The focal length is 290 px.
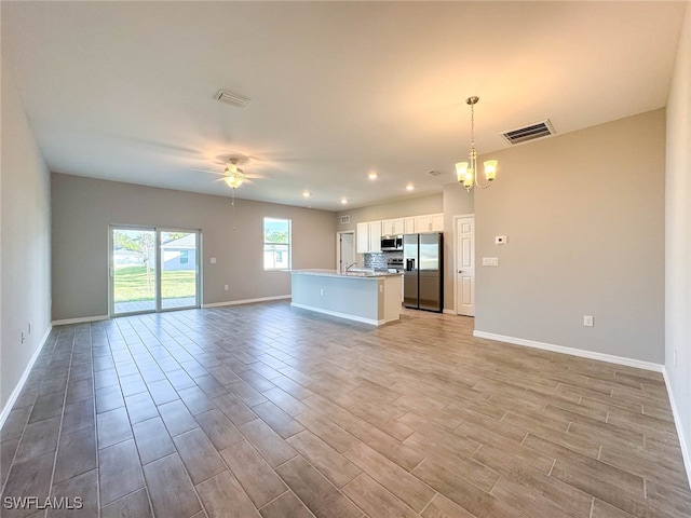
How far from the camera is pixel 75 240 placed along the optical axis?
18.0 feet

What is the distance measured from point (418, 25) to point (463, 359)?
3.31 meters

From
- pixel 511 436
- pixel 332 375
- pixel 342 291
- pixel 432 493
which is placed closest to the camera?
pixel 432 493

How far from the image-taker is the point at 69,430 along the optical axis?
211 centimetres

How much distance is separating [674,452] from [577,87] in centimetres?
291

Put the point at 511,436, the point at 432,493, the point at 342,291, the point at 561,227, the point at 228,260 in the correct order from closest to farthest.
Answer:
the point at 432,493 < the point at 511,436 < the point at 561,227 < the point at 342,291 < the point at 228,260

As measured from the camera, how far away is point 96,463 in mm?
1758

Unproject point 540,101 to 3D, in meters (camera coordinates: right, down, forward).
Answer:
(1.94, -1.56, 2.87)

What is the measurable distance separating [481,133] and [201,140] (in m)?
3.58

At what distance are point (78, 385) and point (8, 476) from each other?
1.38m

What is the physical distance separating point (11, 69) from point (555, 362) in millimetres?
5954

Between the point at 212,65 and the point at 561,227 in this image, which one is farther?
the point at 561,227

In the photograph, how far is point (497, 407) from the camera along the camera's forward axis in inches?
94.2

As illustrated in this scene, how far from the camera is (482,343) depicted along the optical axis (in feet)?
13.5

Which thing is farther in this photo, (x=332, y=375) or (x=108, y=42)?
(x=332, y=375)

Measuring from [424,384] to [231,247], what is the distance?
6.23 metres

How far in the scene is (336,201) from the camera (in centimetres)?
800

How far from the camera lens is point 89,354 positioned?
12.2 feet

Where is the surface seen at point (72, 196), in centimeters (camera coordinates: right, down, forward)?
(-516, -118, 547)

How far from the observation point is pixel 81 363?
3430mm

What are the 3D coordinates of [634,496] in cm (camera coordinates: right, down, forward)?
(152, 125, 152)

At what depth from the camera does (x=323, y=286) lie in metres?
6.41

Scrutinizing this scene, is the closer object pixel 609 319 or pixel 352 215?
pixel 609 319
